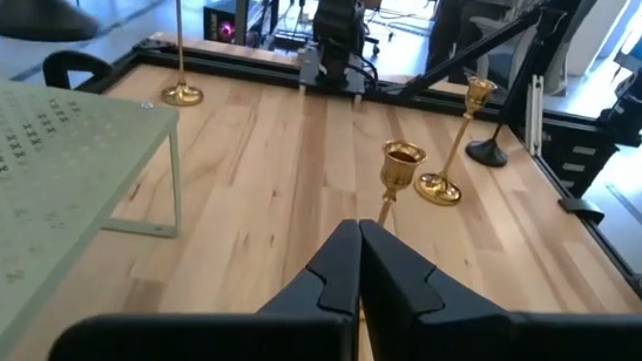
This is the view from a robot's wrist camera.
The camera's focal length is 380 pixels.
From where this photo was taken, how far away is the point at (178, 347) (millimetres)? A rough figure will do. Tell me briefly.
35 mm from the camera.
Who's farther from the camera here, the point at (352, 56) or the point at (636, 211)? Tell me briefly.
The point at (636, 211), by depth.
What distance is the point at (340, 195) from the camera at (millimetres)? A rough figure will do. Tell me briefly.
About 507 mm from the camera.
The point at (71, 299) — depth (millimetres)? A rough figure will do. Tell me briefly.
It's 327 mm away.
